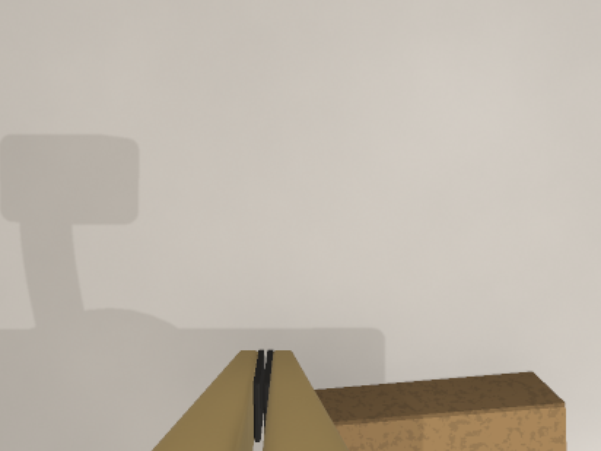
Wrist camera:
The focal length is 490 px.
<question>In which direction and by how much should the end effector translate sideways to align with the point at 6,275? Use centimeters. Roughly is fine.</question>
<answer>left 9</answer>
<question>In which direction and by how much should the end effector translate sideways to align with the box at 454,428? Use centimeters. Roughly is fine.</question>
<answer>right 6</answer>
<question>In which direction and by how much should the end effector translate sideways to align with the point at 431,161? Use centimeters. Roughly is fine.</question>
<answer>right 5</answer>
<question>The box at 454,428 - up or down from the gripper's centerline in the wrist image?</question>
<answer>down</answer>
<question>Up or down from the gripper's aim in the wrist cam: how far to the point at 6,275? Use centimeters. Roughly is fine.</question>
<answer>up 3</answer>
